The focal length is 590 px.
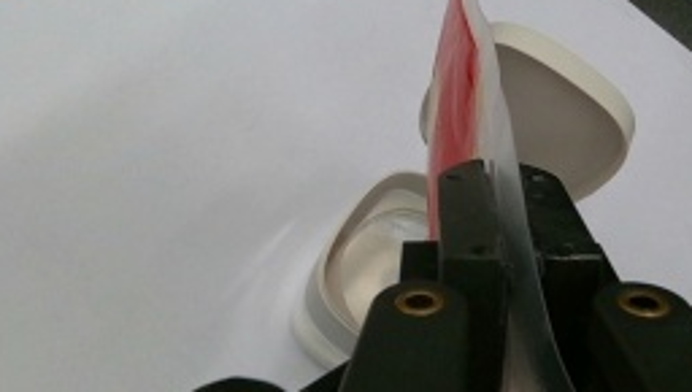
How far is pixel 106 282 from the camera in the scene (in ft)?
1.02

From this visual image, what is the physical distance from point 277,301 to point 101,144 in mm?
126

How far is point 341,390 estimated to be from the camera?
62 mm

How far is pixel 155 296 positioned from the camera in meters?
0.31

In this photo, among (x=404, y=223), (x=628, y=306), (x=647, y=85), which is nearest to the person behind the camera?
(x=628, y=306)

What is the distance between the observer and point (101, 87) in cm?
34.8

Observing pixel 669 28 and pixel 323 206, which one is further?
pixel 669 28

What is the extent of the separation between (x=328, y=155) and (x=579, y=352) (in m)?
0.28

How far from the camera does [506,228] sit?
0.09 m

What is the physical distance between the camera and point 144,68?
35.6cm

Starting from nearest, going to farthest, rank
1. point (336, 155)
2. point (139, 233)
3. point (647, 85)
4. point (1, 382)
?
point (1, 382)
point (139, 233)
point (336, 155)
point (647, 85)

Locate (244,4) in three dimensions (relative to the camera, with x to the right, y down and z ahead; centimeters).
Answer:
(-6.2, -12.0, 38.3)

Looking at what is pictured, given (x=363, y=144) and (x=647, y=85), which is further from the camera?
(x=647, y=85)

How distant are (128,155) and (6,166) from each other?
0.183 feet

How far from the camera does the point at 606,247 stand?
361mm

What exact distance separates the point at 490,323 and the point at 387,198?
0.17 meters

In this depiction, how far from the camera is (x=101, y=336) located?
0.30 metres

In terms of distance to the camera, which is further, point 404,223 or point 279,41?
point 279,41

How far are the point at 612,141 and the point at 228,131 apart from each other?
225 mm

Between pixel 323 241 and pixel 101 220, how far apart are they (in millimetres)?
113

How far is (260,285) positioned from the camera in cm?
32.1

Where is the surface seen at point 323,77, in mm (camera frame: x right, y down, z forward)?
(-13, -74, 374)

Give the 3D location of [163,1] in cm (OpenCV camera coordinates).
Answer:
(-10.8, -11.7, 37.4)
